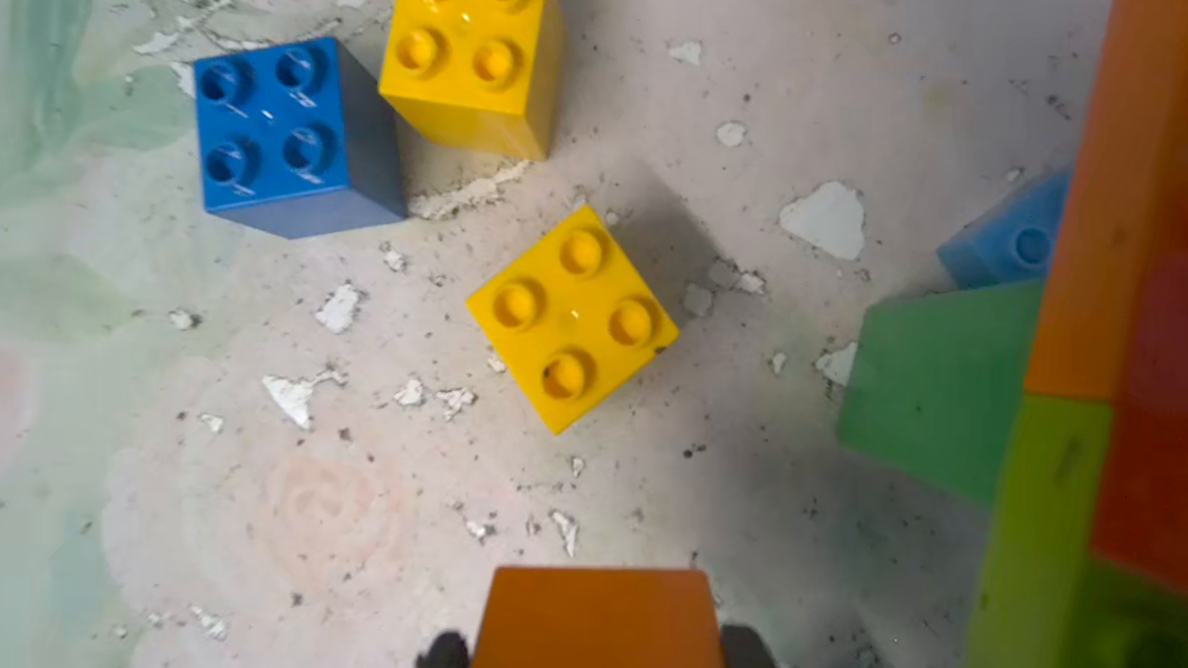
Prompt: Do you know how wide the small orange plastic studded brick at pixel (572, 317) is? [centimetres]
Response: 3 cm.

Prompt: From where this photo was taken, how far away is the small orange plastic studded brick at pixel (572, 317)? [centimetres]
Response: 14 cm.

